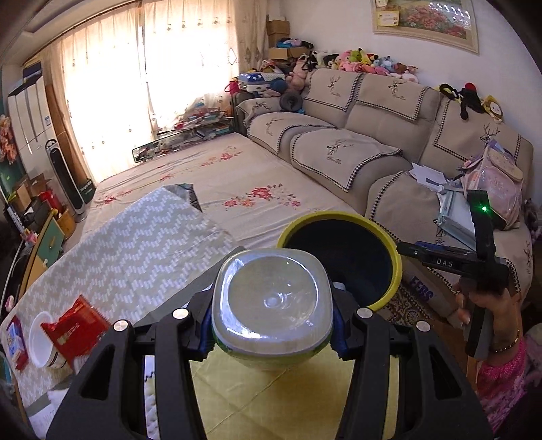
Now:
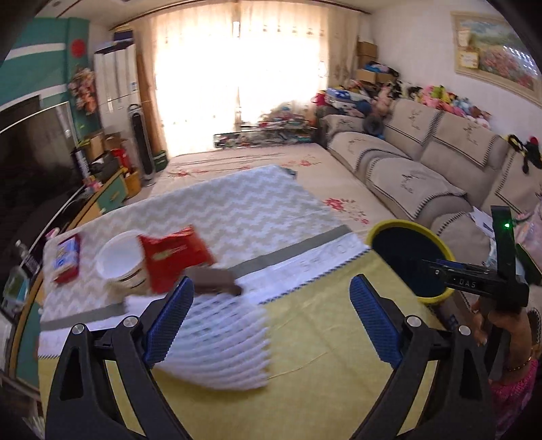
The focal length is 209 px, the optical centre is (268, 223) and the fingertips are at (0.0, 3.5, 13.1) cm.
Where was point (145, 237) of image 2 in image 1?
[46, 323]
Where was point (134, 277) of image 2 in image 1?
[56, 359]
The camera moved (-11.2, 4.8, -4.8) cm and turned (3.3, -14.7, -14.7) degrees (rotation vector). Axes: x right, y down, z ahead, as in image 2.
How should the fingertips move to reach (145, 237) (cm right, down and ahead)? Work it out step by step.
Match in image 1: (46, 323)
Lens distortion: too large to triangulate
Depth ~ 23.2 cm
Right of the camera ~ -15.8 cm
Down from the camera ~ 1.8 cm
Offset = (right, down, depth) - fingertips = (-15.8, 1.8, 23.2) - (0.0, 3.5, 13.1) = (-15.8, -1.7, 10.1) cm
Between the fingers? no
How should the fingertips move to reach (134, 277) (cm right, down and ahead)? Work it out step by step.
Match in image 1: (56, 359)
Lens distortion: too large to triangulate
Depth ~ 23.0 cm
Right of the camera ~ -18.0 cm
Down from the camera ~ 7.2 cm
Offset = (right, down, depth) - fingertips = (-18.0, 7.2, 23.0) - (0.0, 3.5, 13.1) = (-18.0, 3.7, 9.9) cm
Between the fingers? no
